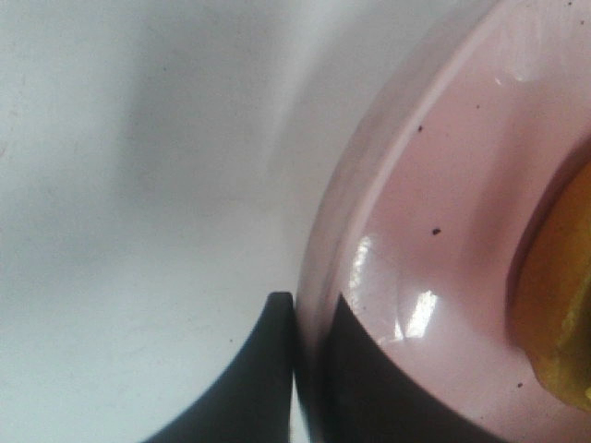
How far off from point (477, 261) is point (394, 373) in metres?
0.078

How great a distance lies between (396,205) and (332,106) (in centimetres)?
5.1

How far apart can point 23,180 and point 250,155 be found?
65 mm

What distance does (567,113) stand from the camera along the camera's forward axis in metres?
0.135

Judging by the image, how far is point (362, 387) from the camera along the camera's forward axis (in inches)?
2.97

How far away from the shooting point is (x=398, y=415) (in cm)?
6.7

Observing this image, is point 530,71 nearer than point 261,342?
No

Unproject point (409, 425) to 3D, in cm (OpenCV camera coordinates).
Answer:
(1.6, 3.0, 6.4)

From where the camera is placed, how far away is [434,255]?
0.455ft

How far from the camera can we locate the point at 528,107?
0.131 metres

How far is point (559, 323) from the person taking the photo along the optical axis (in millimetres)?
138

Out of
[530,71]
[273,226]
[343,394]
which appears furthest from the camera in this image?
[273,226]

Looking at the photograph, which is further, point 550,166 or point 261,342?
point 550,166

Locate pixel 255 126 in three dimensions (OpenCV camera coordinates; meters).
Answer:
(-0.014, -0.026, 0.150)

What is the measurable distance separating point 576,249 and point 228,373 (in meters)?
0.113

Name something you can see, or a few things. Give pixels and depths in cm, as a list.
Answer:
- burger (559,305): 13.9 cm
- round pink plate (443,212): 13.5 cm

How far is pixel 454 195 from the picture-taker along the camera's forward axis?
0.134 metres

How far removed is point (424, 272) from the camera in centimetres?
13.9
